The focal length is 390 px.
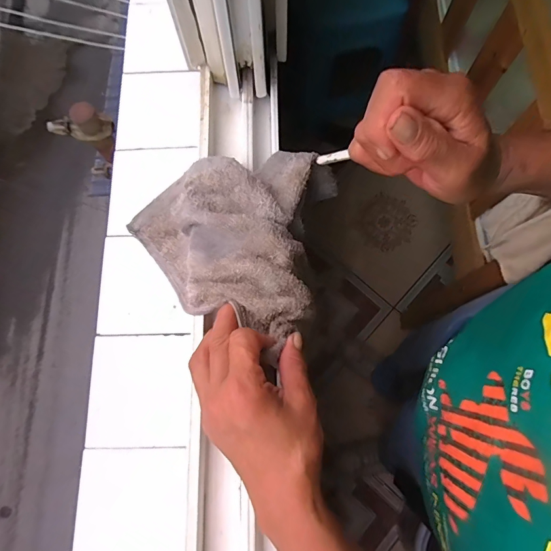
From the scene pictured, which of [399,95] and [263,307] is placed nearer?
[399,95]

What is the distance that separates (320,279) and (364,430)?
487 millimetres

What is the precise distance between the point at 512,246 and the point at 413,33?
76.5cm

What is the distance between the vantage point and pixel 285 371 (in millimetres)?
302

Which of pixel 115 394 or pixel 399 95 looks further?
pixel 115 394

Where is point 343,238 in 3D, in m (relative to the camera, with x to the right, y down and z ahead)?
(0.225, -0.122, 1.291)

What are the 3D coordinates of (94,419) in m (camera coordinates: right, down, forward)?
(-0.165, 0.131, 0.356)

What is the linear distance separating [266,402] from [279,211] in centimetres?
15.9

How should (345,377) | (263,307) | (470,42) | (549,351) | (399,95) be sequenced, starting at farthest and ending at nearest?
(345,377), (470,42), (263,307), (549,351), (399,95)

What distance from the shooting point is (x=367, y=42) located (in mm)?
1117

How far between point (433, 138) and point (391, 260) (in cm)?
111.6

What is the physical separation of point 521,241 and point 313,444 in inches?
19.14

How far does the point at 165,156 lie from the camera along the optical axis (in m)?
0.418

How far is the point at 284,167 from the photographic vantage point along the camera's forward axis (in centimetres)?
36.6

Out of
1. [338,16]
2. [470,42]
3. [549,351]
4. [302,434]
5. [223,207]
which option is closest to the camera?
[549,351]

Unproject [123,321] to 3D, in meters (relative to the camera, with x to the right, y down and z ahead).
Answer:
(-0.145, 0.044, 0.373)

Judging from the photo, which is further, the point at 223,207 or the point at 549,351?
the point at 223,207

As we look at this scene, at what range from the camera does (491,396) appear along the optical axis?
0.271 metres

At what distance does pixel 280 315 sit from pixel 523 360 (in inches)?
6.91

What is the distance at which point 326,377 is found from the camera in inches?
49.49

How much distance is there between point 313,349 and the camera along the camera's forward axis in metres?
1.277

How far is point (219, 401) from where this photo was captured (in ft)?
0.891

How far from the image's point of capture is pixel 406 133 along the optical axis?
0.681 feet
